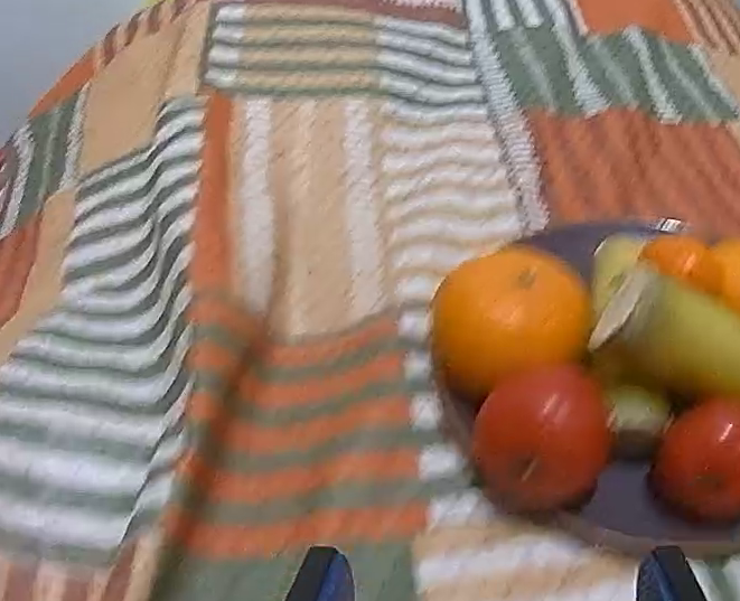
camera depth of the dark round plate near 733,523: 8.7 inches
sensor-to-long yellow-green fruit near 721,349 distance: 9.0 inches
the striped patchwork bedspread near 272,204 range from camera: 14.9 inches
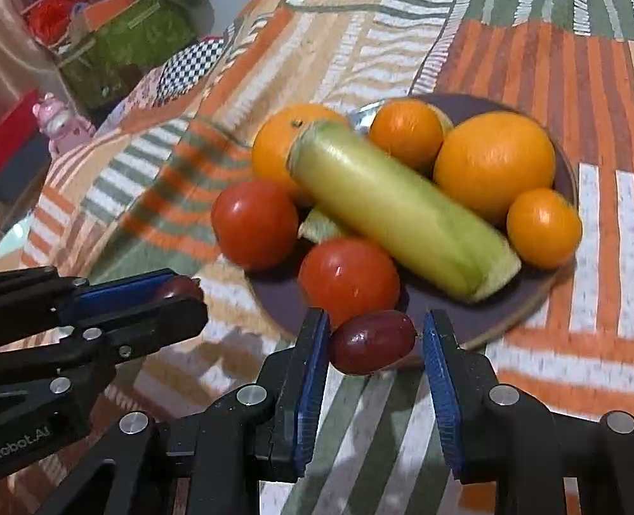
camera depth of the plate near 505,308: 6.0 inches
sensor-to-pixel 561,159 distance: 6.9 inches
the long yellow-green corn cob near 403,213 range from camera: 6.3 inches
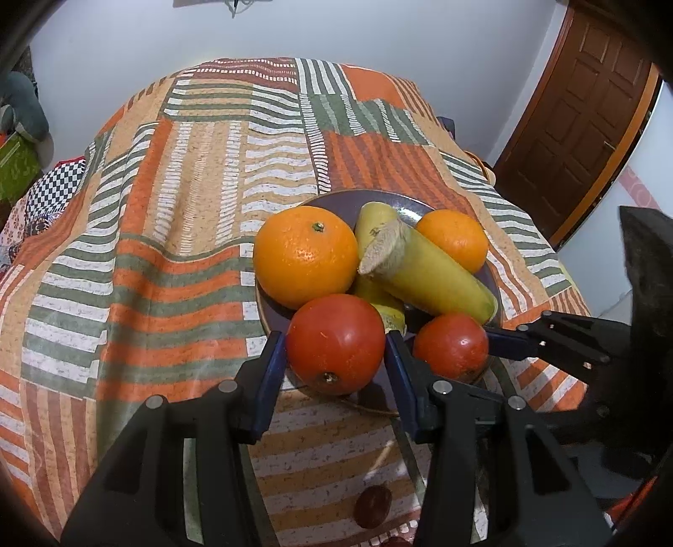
camera depth of the dark purple plate near 337,198: 8.9 inches
sensor-to-red tomato near 336,333 distance: 4.1 inches
pixel 554,322 range from camera: 4.8 inches
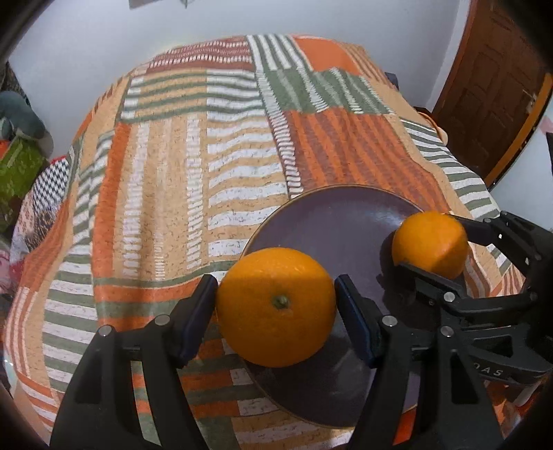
camera depth of pixel 181,109: 8.5 inches
sensor-to-stem-up orange near 277,306 distance: 3.6 inches
the patterned bedspread near 193,165 range from camera: 8.0 inches
